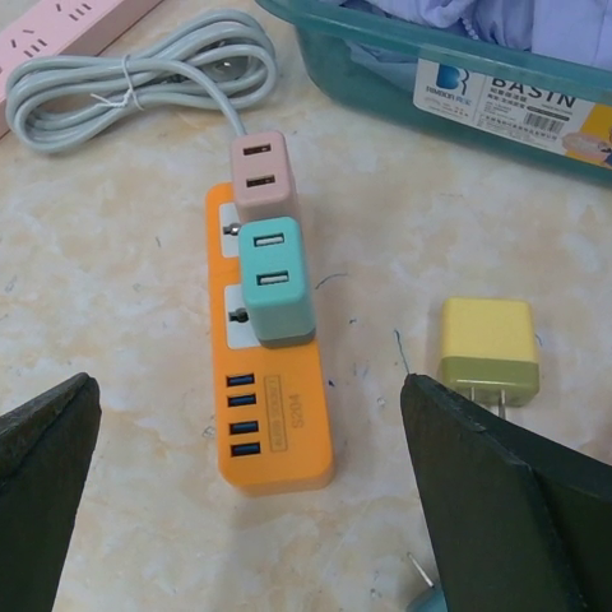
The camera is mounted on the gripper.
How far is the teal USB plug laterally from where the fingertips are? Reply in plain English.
The lateral offset of the teal USB plug from the gripper fingertips is 0.8 centimeters to the right.

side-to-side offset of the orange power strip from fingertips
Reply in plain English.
Laterally, the orange power strip lies away from the gripper tips by 0.6 centimeters to the right.

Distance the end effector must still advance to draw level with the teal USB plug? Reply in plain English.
To be level with the teal USB plug, the gripper must still advance 5.9 centimeters.

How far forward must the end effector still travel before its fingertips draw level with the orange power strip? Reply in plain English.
Looking down the gripper's axis, the fingertips are behind the orange power strip by 2.7 centimeters.

